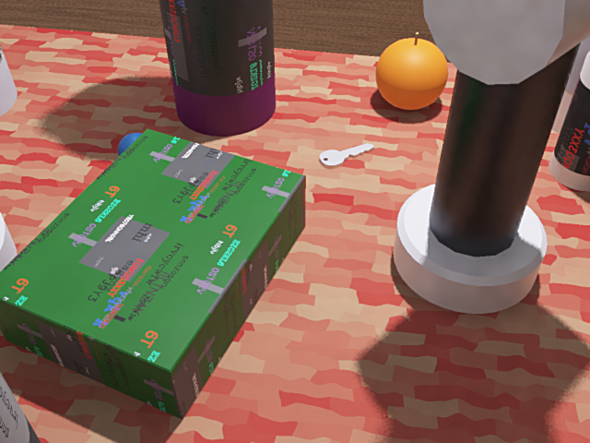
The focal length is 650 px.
| farther target (the box at (154, 268), the spot at (28, 236)) | The spot at (28, 236) |
| the spot at (420, 57) or the spot at (42, 357) farther away | The spot at (420, 57) |
| depth of the key at (339, 157) | 52.3 centimetres |
| sensor-to-spot at (162, 400) distance | 35.8 centimetres |
| nearest pick (the spot at (341, 92), the spot at (241, 241)) | The spot at (241, 241) |
